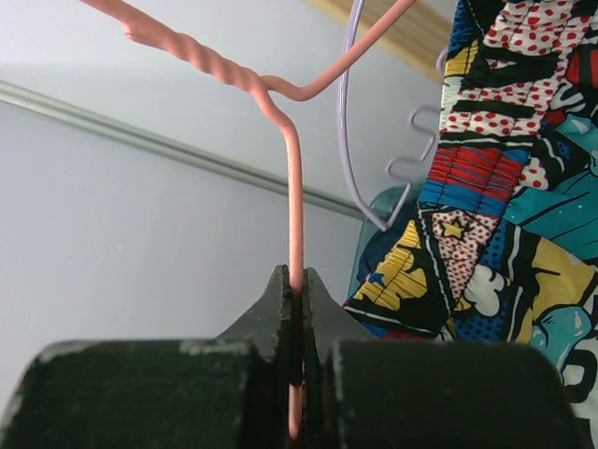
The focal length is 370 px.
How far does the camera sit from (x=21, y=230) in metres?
0.606

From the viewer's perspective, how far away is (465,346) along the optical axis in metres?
0.034

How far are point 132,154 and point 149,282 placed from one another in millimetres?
254

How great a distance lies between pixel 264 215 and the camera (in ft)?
2.696

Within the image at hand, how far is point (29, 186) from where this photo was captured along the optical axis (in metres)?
0.624

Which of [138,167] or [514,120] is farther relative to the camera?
[138,167]

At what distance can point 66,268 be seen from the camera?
0.623 meters

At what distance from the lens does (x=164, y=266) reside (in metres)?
0.699

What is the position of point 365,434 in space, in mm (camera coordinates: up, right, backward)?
(-16, 5, -29)

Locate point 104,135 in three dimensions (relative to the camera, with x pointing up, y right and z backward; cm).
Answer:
(17.5, -37.3, -68.2)

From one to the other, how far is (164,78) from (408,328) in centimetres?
54.9

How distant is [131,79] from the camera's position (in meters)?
0.566

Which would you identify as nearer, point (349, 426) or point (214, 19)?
point (349, 426)

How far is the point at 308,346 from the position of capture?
0.075 metres

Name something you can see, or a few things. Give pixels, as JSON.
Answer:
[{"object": "pink hanger", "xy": [295, 187]}]

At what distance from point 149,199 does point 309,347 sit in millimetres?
711

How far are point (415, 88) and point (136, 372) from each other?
566 mm

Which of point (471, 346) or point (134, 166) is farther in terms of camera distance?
point (134, 166)
